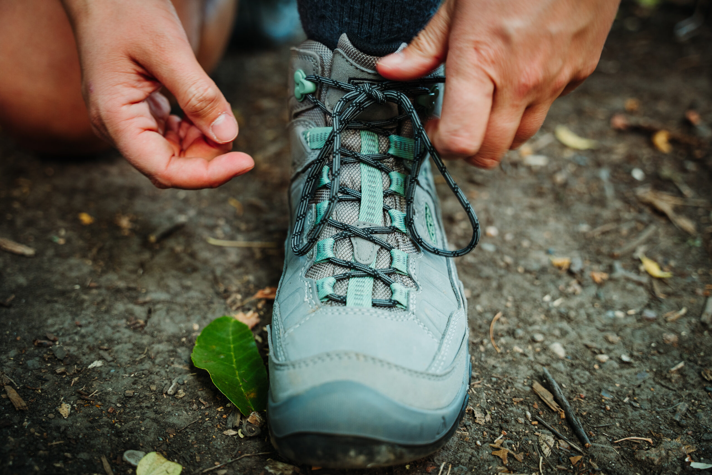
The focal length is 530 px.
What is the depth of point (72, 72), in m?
0.429
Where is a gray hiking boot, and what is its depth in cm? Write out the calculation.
Position in the image: (366, 273)
Opposite edges: (345, 38), (370, 466)
Apparent size = sqrt((370 - 345)^2 + (466 - 38)^2) = 429 px
Actual size: about 24.4 cm
Distance = focal length * actual size / apparent size = 530 * 24.4 / 429 = 30.1 cm
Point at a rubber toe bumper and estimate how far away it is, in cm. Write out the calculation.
Position in the image: (358, 426)
Opposite edges: (270, 426), (456, 426)
Apparent size = 456 - 270 = 186 px
Actual size: about 8.7 cm
Distance = focal length * actual size / apparent size = 530 * 8.7 / 186 = 24.8 cm
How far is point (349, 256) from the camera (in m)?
0.307
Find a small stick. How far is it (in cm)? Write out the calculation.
Position in the image: (567, 409)
Opposite edges: (544, 367), (588, 446)
Apparent size = sqrt((588 - 544)^2 + (446 - 367)^2) = 90 px
Actual size: about 5.3 cm
Distance = focal length * actual size / apparent size = 530 * 5.3 / 90 = 31.2 cm
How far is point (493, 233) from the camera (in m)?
0.446
